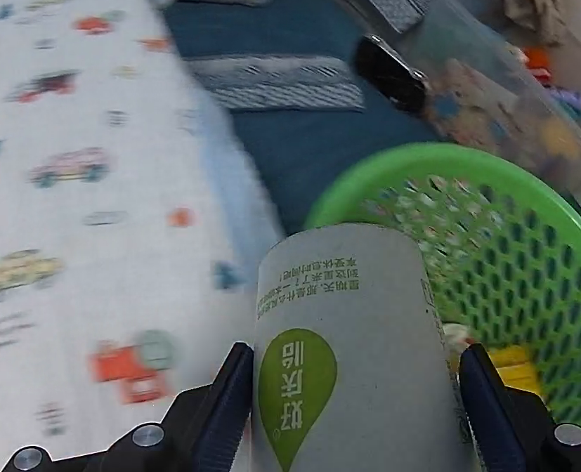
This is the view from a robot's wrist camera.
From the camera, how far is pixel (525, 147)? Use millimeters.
590 mm
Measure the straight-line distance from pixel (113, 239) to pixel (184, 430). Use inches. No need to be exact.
6 in
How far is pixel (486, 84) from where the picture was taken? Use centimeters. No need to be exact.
62 cm
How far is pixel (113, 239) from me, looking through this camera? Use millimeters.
222 mm
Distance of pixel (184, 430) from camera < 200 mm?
Yes
